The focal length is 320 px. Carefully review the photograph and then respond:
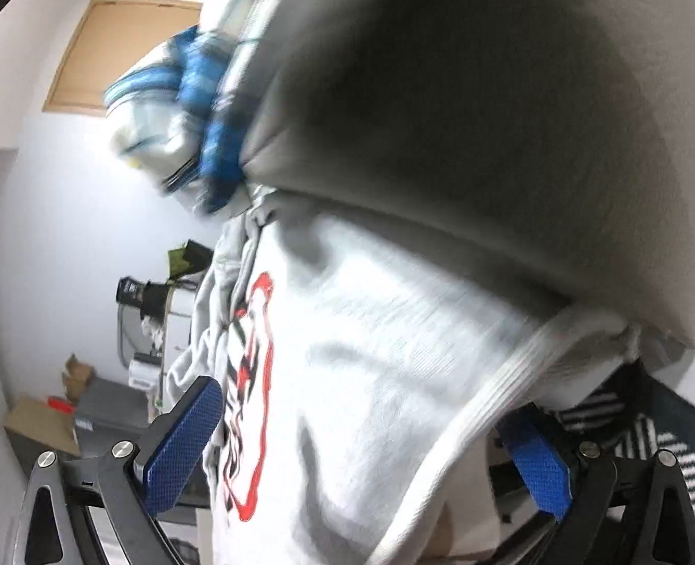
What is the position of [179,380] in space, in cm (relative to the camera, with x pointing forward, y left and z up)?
(36.7, 22.1, -12.7)

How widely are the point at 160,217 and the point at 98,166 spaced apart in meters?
0.57

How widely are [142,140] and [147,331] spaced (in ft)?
6.21

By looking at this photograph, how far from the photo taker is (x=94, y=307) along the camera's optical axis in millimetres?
1692

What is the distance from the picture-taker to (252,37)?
0.09 metres

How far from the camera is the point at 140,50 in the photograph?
128.1 centimetres

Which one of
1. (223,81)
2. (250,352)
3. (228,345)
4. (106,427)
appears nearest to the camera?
(223,81)

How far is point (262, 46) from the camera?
0.09 metres

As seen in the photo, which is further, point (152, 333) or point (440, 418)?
point (152, 333)

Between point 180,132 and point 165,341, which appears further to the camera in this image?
point 165,341

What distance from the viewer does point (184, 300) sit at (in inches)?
61.06

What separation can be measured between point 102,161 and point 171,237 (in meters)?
0.71

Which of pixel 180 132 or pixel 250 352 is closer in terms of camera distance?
pixel 180 132

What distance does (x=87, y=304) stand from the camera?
1.66 meters

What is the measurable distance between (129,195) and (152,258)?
435mm

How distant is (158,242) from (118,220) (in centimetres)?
32.4

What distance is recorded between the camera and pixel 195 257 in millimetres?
1633

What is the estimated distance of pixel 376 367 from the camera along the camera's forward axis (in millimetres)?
105

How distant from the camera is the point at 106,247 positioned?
1.63 metres

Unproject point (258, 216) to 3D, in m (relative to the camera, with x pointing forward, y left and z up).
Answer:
(0.376, 0.108, 0.080)

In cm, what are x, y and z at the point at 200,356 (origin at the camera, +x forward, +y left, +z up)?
(38.6, 19.5, -9.7)

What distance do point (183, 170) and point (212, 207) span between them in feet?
0.09

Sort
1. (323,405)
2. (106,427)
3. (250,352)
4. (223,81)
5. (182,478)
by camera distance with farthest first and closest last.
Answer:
1. (106,427)
2. (250,352)
3. (323,405)
4. (223,81)
5. (182,478)
